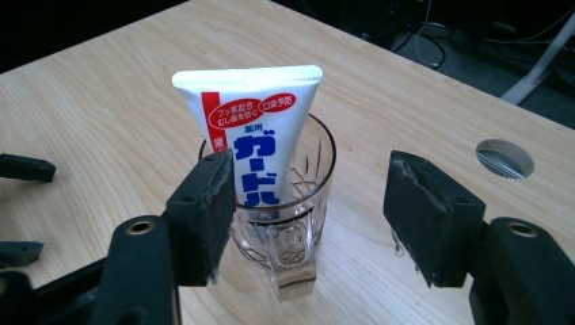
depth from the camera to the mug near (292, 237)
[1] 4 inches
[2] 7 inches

2

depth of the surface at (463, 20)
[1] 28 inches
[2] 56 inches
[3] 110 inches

2

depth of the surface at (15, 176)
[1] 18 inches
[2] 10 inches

2

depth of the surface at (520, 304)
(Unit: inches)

2 inches

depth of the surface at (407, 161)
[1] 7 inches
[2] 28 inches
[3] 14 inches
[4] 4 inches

4

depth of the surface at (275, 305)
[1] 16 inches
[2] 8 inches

2

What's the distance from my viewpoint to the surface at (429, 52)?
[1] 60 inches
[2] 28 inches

1

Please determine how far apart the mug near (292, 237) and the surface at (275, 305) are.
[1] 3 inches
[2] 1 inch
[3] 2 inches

1

